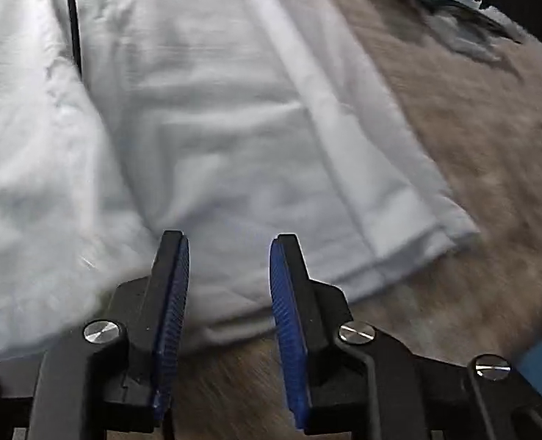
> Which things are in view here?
Pale fabric, black-and-blue gripper fingers, brown surface, blurry shiny object
> For this image, determine the depth of the white T-shirt @ (167, 78). Tell me briefly.
That's 23.2 cm.
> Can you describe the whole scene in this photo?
A pale white or light grey piece of fabric, possibly a garment, lies with folds and creases on a brown surface. Two black gripper fingers with blue ridged inner pads reach in from the bottom edge. A blurry, shiny greyish object and something dark are partly visible at the top right.
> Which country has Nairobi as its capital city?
Kenya
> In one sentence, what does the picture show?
A black gripper with blue-lined fingers is positioned at the edge of a creased, pale cloth item on a brown surface.
